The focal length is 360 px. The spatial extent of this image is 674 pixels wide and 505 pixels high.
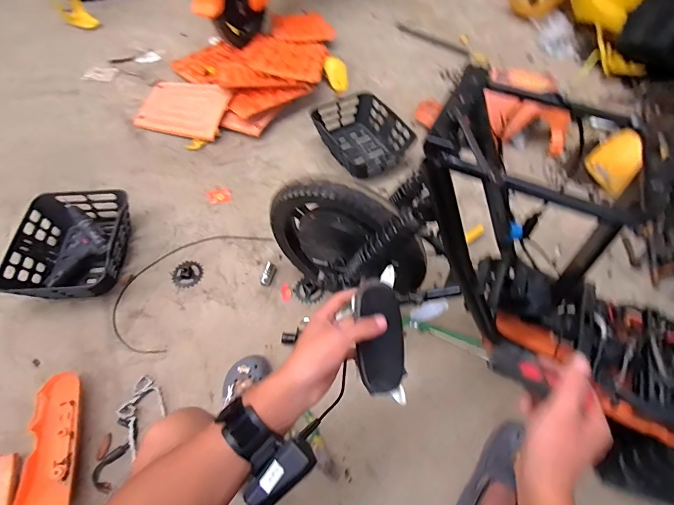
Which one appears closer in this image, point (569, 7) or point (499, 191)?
point (499, 191)

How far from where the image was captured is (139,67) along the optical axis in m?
1.562

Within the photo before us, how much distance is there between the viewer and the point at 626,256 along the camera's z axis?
1.072 meters

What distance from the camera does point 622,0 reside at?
167.9 centimetres

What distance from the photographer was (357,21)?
70.96 inches

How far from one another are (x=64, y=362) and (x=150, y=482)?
76.6 cm

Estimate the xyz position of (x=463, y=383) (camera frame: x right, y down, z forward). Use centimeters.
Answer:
(30.2, 31.3, 85.5)

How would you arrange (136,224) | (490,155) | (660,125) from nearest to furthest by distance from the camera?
(490,155)
(136,224)
(660,125)

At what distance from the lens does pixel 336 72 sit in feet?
5.055

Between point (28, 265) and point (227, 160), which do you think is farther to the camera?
point (227, 160)

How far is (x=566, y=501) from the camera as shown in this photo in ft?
1.047

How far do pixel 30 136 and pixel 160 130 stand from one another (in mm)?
481

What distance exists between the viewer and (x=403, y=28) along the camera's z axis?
1.765 meters

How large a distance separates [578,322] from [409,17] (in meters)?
1.746

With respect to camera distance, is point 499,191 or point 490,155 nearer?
point 490,155

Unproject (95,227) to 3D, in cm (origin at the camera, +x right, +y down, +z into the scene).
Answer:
(-70.6, -7.2, 105.1)

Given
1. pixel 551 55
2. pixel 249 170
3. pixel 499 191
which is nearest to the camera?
pixel 499 191

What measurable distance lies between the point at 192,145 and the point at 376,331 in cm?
118.3

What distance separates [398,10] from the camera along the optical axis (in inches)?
72.89

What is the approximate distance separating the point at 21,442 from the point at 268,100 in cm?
122.2

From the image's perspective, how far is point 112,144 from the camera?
1.309m

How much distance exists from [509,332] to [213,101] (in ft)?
4.199

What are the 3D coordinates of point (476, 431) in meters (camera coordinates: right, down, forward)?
(0.317, 0.407, 0.813)
